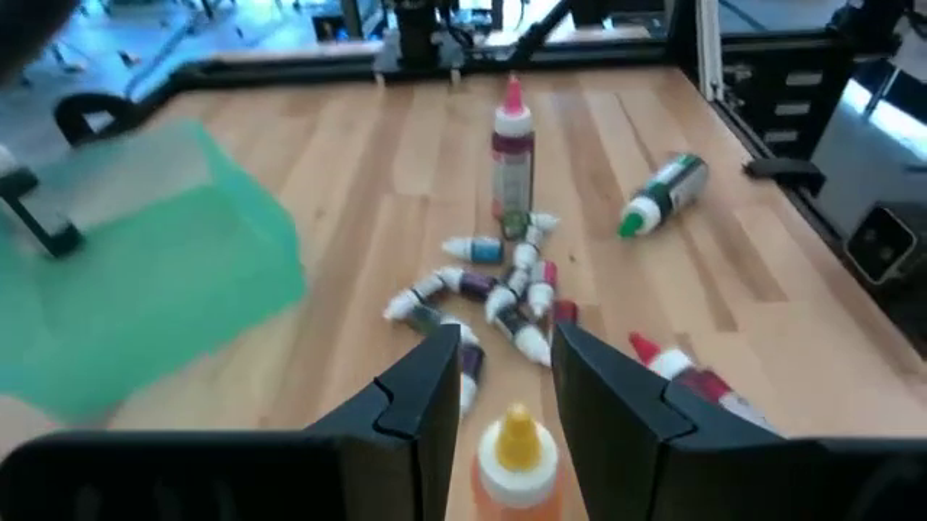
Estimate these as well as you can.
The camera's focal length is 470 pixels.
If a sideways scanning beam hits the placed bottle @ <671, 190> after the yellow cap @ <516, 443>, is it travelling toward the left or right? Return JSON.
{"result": "right"}

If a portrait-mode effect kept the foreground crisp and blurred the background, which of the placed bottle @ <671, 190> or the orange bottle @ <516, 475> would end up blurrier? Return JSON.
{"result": "the placed bottle"}

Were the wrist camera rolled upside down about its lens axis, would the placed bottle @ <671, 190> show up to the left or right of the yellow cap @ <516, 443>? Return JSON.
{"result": "left"}

